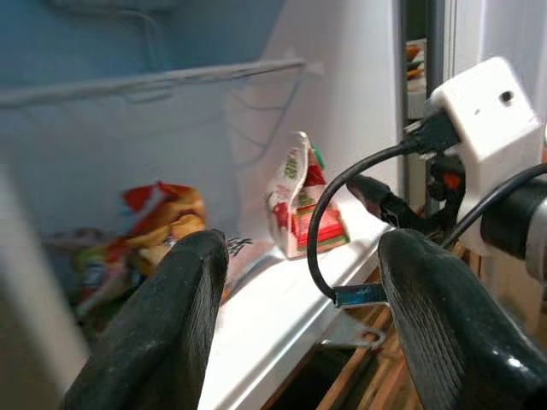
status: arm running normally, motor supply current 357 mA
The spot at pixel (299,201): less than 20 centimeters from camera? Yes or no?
No
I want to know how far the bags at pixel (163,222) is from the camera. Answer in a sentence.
In camera coordinates, the bags at pixel (163,222) have a depth of 25.9 centimeters.
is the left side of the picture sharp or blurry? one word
blurry
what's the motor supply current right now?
the motor supply current is 357 mA.
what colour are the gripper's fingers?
black
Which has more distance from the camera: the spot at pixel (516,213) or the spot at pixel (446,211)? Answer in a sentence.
Checking the spot at pixel (446,211) against the spot at pixel (516,213), the farther from the camera turns out to be the spot at pixel (446,211).
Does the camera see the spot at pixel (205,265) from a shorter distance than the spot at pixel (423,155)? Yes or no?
Yes
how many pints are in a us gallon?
there are 8 pints in a us gallon.
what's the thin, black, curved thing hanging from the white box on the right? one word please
cable
